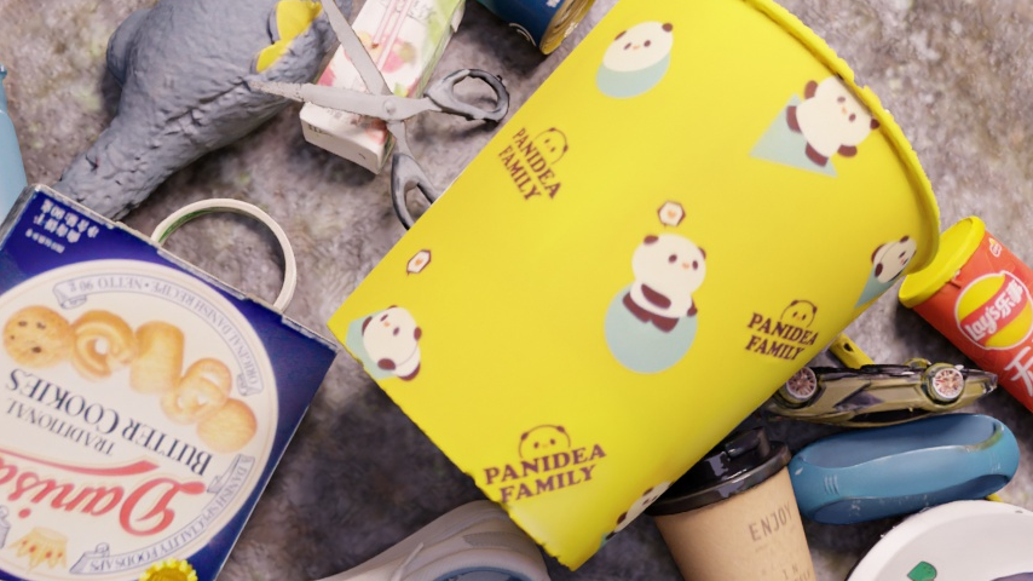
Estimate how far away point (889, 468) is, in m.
0.641
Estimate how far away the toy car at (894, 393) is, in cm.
67.2
